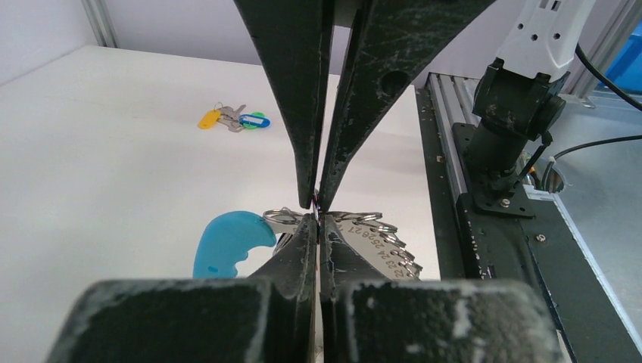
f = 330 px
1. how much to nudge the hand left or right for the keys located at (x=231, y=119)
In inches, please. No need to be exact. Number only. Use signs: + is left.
5
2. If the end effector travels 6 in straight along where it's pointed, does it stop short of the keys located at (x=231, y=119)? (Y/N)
Y
